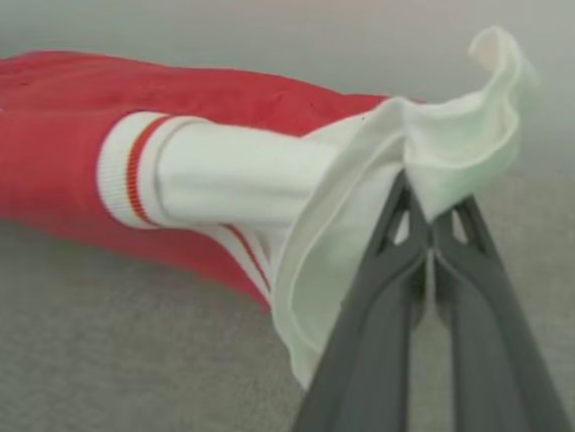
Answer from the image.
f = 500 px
What's the range from the camera to the spot at (x=157, y=273)?
Answer: roughly 243mm
Now determine: the spot at (x=553, y=38) or the spot at (x=118, y=31), which is farther from the camera?
Answer: the spot at (x=118, y=31)
How far would I have to move to get from the spot at (x=136, y=290) to the spot at (x=419, y=54) in a straight line?
Answer: roughly 251mm
Is the spot at (x=136, y=290) set back farther from the camera than the spot at (x=211, y=35)?
Answer: no
Next, the distance between the spot at (x=211, y=35) and the spot at (x=157, y=273).
Answer: roughly 255mm
How far does the camera sit from the spot at (x=419, y=54)?
Answer: roughly 357mm
How much distance separates the camera from the spot at (x=332, y=63)?
Answer: roughly 397mm
